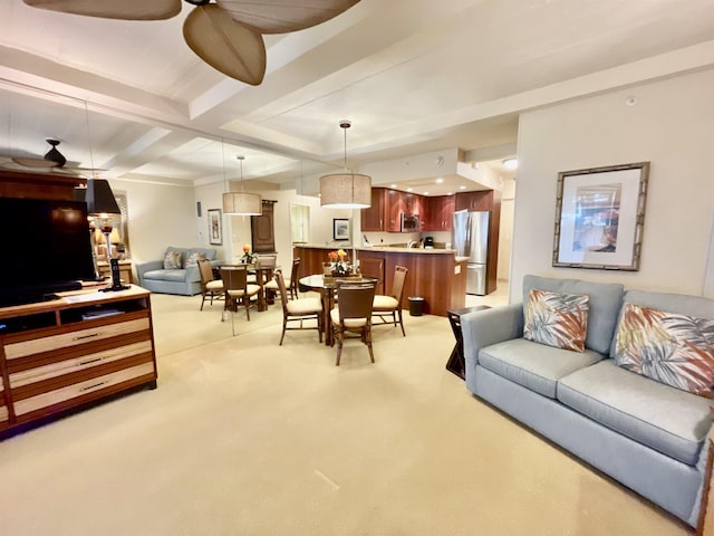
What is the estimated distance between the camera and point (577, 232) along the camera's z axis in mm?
2705

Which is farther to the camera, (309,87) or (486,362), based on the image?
(309,87)

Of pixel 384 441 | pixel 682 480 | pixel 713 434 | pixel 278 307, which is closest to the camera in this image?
pixel 713 434

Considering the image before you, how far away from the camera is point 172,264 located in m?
3.44

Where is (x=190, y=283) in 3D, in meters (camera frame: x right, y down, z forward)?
(-2.13, 0.19, 3.76)

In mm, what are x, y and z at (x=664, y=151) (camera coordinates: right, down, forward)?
(2412, -915, 2305)

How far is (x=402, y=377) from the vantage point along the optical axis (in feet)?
9.11

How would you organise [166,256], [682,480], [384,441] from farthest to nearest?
[166,256], [384,441], [682,480]

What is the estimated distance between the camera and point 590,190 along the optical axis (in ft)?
8.59

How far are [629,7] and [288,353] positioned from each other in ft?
12.6

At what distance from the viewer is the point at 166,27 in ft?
6.32

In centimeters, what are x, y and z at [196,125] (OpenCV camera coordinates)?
(-175, -155, 321)

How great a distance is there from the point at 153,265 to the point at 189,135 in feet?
4.91

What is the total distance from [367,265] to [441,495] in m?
4.05

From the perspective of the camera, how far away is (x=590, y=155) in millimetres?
2611

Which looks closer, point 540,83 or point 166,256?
point 540,83

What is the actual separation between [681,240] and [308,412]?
319 cm

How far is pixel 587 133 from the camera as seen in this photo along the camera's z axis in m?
2.61

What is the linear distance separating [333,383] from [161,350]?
6.84 ft

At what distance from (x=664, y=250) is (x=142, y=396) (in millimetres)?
4464

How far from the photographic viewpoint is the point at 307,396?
2.48 m

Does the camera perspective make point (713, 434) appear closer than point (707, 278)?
Yes

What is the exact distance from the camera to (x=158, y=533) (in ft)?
4.50
